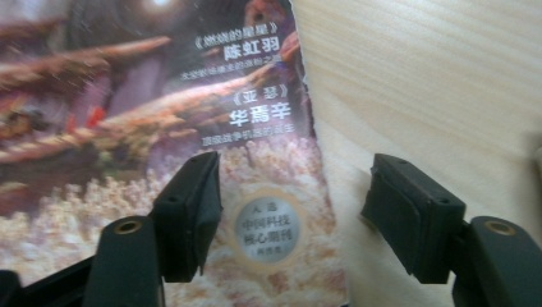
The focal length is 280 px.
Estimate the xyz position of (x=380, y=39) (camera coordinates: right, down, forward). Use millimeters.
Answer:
(53, -55, 134)

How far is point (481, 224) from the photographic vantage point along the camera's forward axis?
63 mm

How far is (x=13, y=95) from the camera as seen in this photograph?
0.437 feet

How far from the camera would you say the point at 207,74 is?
12.7 cm

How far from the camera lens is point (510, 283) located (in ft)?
0.157

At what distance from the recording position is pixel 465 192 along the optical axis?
0.363 ft

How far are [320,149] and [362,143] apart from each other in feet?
0.062

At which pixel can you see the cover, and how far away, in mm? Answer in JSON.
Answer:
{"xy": [160, 128], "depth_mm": 121}

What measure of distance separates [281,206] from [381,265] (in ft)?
0.143

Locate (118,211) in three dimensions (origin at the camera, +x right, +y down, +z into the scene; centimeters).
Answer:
(-6.1, 2.3, 11.0)

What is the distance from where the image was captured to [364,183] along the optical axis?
0.114 meters

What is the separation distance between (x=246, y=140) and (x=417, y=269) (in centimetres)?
7.6

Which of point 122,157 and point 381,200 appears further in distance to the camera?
point 122,157

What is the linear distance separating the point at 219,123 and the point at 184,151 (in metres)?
0.019

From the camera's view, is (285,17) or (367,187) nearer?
(367,187)

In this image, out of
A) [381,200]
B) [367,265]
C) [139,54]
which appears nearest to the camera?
[381,200]

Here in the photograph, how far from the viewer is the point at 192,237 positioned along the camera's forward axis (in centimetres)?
6.8

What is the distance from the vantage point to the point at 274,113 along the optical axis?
0.395 ft
